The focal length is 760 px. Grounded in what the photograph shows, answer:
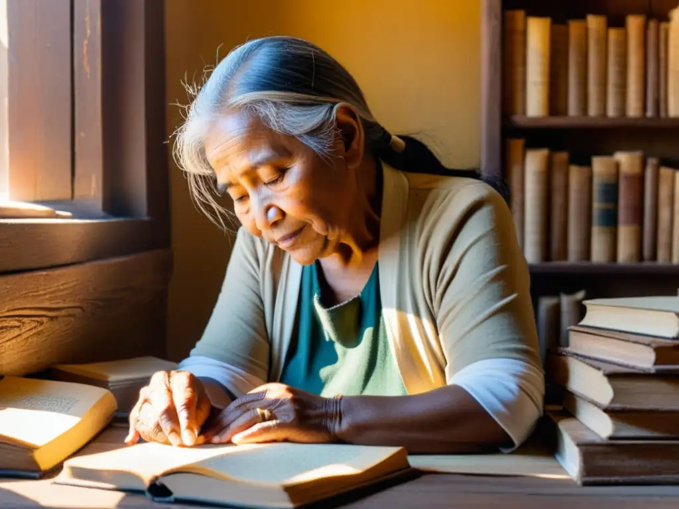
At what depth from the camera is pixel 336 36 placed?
2.22m

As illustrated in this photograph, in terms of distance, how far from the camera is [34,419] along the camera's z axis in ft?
3.55

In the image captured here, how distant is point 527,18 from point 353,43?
50 centimetres

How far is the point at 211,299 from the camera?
2252 mm

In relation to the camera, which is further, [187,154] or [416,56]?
[416,56]

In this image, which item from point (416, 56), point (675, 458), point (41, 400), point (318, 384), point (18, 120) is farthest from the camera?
point (416, 56)

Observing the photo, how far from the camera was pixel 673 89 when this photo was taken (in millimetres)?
1988

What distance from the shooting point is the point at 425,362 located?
50.5 inches

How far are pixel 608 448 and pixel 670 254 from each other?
1.29m

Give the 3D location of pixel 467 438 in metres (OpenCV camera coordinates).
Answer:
(0.17, 0.25, 1.04)

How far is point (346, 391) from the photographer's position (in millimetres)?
1351

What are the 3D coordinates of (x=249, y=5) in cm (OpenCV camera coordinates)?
(-26, -72, 221)

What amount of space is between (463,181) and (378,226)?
18 centimetres

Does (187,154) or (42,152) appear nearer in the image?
(187,154)

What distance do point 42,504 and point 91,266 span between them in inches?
31.8

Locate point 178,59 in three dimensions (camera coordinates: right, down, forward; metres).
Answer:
(-0.46, -0.56, 2.18)

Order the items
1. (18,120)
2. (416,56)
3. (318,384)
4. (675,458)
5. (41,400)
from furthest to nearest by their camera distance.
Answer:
(416,56), (18,120), (318,384), (41,400), (675,458)

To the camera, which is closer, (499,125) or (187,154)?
(187,154)

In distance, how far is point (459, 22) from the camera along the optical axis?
222cm

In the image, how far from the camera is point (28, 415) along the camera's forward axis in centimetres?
110

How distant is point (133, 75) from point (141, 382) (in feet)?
2.90

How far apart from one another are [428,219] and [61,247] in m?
0.71

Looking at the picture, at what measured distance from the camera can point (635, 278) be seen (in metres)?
2.24
